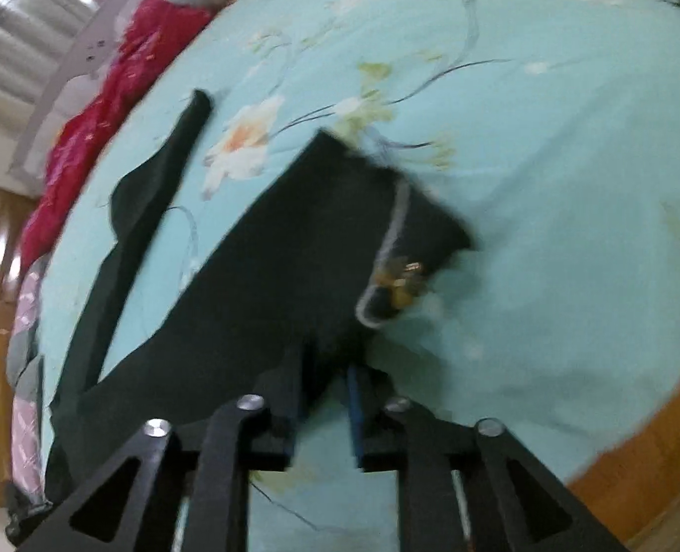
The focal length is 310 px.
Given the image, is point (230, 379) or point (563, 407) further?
point (230, 379)

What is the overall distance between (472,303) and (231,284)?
0.389ft

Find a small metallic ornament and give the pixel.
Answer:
(403,276)

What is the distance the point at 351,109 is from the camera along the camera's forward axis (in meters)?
0.179

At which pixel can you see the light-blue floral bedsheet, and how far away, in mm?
(548, 86), 109 mm

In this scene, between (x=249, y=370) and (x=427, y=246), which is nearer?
(x=427, y=246)

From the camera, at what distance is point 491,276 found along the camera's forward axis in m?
0.110

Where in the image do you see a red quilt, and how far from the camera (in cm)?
(124, 77), 62.3 cm

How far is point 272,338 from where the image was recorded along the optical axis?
13.7 centimetres

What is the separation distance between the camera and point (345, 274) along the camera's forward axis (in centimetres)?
12.9

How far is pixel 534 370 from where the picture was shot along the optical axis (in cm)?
9.2

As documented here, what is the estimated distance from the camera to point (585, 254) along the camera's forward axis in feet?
0.298

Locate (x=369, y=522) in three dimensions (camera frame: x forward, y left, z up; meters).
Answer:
(0.112, -0.016, -0.118)

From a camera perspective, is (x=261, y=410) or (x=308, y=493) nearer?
(x=261, y=410)

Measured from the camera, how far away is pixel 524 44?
121mm

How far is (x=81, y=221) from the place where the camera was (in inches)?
23.46

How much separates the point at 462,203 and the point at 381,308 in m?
0.059

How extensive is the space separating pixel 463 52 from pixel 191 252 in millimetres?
253

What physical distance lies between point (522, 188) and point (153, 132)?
0.584 m

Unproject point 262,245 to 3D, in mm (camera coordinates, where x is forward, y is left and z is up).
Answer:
(155, 40, 16)

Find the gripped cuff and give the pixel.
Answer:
[399, 236]
